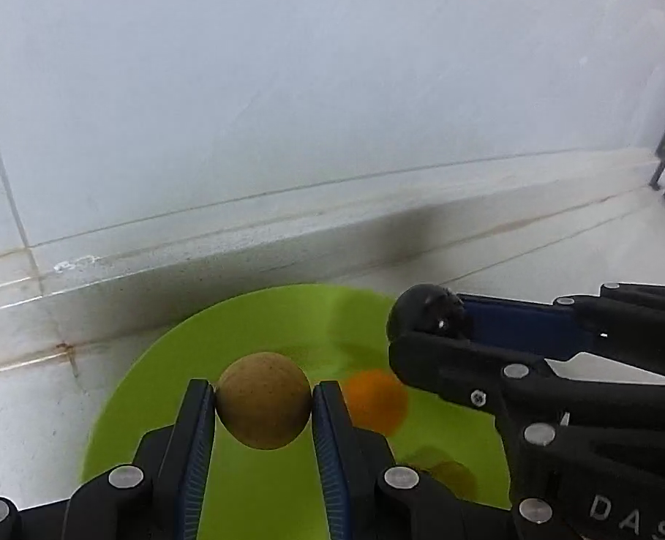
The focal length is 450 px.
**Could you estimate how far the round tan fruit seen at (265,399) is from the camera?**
Estimated at 11.2 cm.

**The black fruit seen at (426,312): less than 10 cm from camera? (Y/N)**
N

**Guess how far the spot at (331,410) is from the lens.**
The depth is 10.8 cm.

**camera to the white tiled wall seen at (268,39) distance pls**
It's about 16.6 cm away.

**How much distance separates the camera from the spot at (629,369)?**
Its depth is about 27.2 cm.

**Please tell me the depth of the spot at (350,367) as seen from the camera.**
The depth is 22.8 cm.

